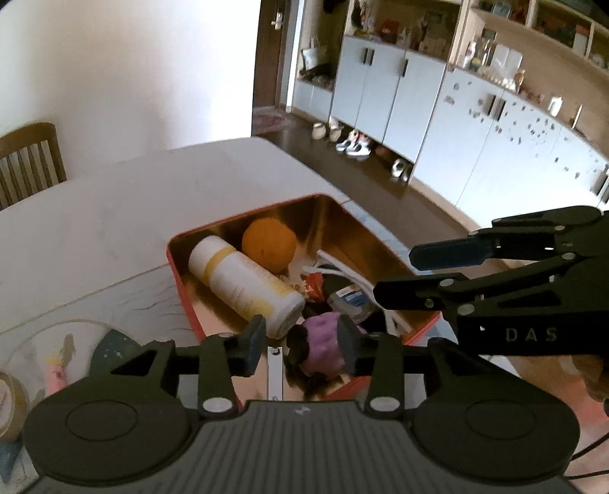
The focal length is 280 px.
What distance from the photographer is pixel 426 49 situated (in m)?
1.538

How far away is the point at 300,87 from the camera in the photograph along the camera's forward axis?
2568 mm

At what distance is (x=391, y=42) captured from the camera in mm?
1800

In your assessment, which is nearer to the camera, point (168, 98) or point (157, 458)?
point (157, 458)

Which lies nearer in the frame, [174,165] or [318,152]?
[174,165]

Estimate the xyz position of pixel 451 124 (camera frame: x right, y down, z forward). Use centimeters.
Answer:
(96.8, -83.3, 151.8)

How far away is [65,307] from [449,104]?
6.572 feet

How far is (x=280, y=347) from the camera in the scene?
0.751 ft

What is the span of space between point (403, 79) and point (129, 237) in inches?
80.06

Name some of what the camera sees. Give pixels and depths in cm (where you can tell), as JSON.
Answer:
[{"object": "orange ball", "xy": [269, 243], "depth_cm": 26.0}, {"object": "red wrapper", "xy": [314, 283], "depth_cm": 26.5}, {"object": "tape roll", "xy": [11, 407]}, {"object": "picture placemat", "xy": [76, 342], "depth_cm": 20.7}, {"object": "red tin", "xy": [267, 212], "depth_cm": 28.8}, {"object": "purple knobbly toy", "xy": [326, 344], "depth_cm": 19.7}]

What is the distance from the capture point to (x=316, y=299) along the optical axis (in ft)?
0.837

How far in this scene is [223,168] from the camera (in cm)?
44.5

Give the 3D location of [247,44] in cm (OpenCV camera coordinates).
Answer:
(-22.3, -87.2, 93.8)

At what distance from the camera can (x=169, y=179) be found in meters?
0.406

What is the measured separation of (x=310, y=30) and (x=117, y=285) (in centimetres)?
301.9

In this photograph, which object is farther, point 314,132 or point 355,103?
point 314,132

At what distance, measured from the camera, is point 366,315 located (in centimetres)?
24.5

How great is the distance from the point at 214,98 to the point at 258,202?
926 mm
